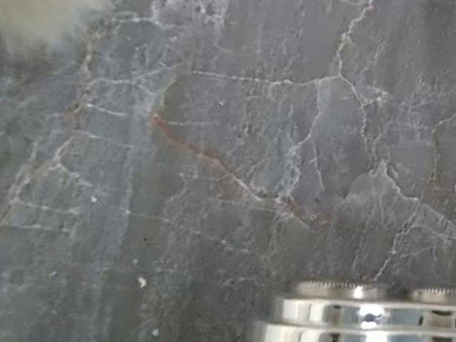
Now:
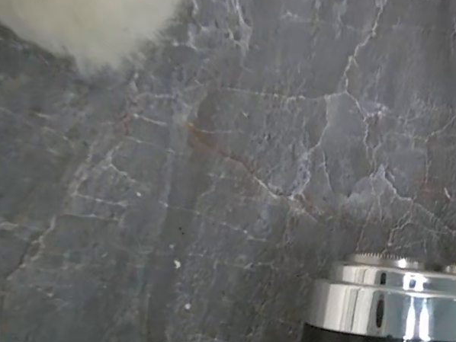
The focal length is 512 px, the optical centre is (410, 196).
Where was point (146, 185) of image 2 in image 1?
[102, 188]
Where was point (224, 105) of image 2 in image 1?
[196, 92]
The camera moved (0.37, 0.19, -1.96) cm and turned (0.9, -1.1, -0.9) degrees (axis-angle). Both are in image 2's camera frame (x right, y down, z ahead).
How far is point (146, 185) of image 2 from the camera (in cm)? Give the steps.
Same point in image 1: (102, 188)
Lens distortion: small
With the camera's turn undone = (102, 188) rotated by (-0.9, 1.1, 0.9) degrees = (115, 191)
Parallax in x = 115 - 146 = -31 px
Pixels from centre = 115 - 410 = -295 px
Depth = (focal length * move right - pixels from centre * move ahead) / parallax = (512 * 0.37 - (-295) * (-1.96)) / (-31) = (189.44 - 578.2) / (-31) = -388.76 / (-31) = 12.5 cm
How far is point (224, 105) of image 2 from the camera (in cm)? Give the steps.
Same point in image 1: (196, 92)
Lens distortion: small, but non-square pixels can throw off triangulation
Depth ≈ 13.4 cm
